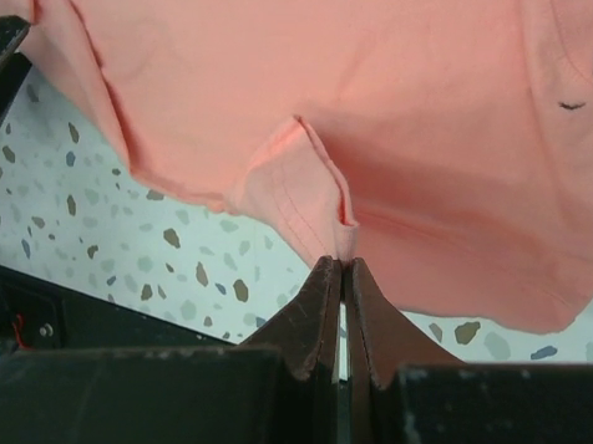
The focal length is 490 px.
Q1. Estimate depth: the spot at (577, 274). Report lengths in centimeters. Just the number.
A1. 24.7

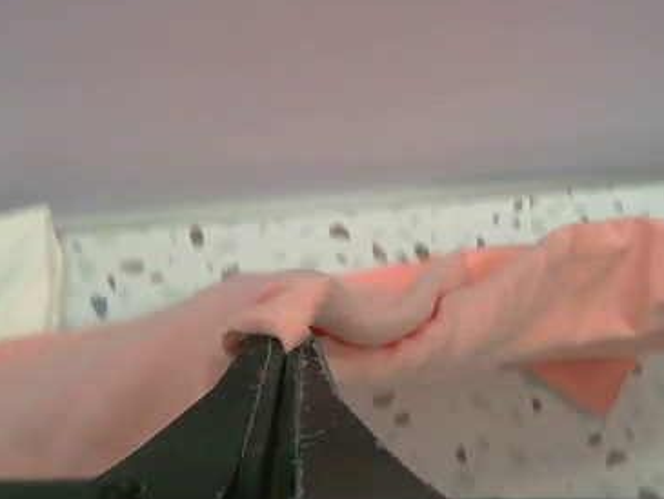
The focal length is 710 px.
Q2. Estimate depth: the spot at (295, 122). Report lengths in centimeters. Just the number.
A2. 59.6

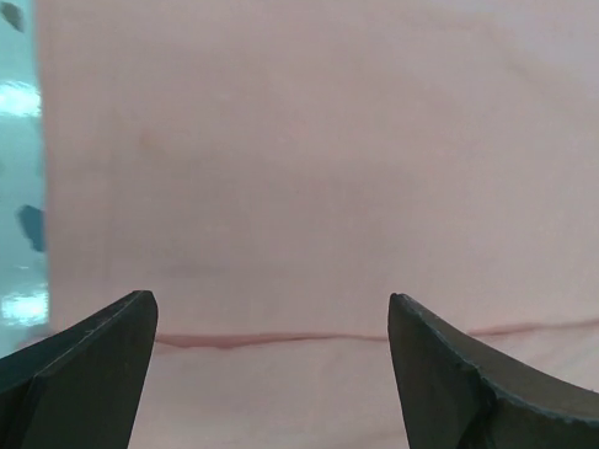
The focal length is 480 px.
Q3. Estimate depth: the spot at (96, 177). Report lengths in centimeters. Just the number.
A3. 21.9

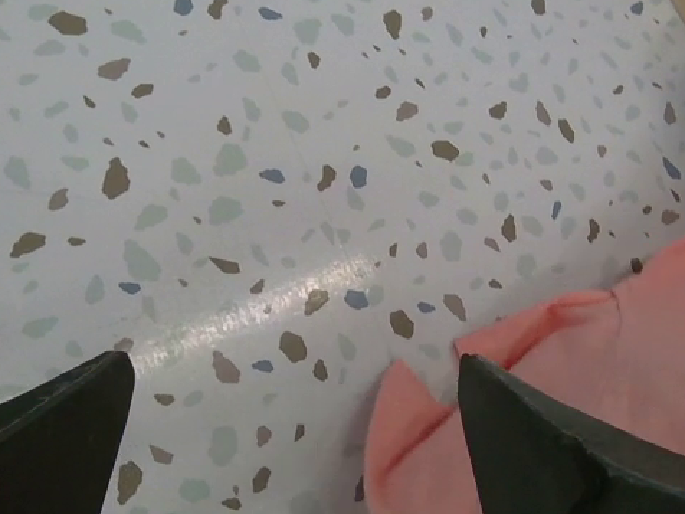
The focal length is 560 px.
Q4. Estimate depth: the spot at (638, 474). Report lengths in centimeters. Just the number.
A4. 7.3

